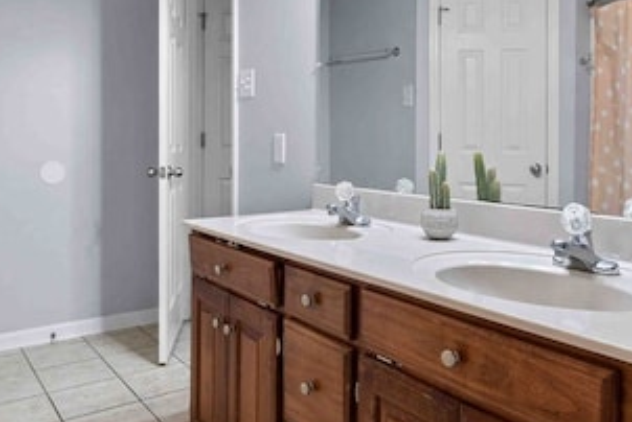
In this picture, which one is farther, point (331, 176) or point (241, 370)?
point (331, 176)

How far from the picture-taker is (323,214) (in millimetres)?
2243

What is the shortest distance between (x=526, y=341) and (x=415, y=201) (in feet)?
3.29

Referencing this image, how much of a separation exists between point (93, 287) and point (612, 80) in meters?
2.95

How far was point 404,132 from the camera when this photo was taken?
196cm

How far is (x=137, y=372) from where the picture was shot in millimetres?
2899

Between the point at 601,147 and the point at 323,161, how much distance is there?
1.14 m

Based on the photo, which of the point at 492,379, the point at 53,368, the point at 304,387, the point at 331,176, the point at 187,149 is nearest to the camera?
the point at 492,379

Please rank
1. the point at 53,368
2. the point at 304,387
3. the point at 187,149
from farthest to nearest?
the point at 187,149 → the point at 53,368 → the point at 304,387

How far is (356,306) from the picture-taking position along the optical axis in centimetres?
130

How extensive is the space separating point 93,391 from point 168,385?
0.31 meters

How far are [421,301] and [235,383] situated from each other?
84 cm

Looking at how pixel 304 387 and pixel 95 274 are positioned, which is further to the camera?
pixel 95 274

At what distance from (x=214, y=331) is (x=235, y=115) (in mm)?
1304

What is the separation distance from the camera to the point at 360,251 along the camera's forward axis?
1.50 meters

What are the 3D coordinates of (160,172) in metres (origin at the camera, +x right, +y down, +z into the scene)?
(-0.73, -0.19, 2.83)

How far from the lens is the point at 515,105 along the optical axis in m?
1.59

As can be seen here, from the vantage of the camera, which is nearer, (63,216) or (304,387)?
(304,387)

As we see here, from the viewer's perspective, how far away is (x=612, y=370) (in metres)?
0.83

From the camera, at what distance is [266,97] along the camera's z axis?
2645 millimetres

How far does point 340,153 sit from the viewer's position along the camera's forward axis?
2.24 metres

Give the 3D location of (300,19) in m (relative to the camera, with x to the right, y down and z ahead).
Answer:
(-0.06, -0.79, 2.37)

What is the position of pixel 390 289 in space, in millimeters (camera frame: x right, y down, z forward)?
(149, 151, 1198)
